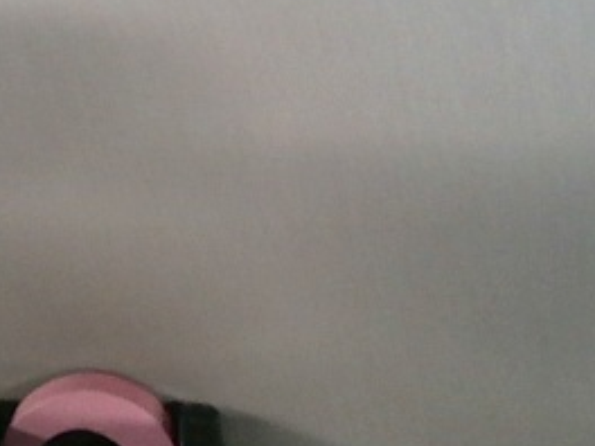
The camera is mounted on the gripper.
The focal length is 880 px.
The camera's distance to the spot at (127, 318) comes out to 15.2 cm.
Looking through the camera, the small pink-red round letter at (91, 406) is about 14.4 cm away.
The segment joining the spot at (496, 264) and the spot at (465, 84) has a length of 3.2 cm.
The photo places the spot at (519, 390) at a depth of 16.6 cm.
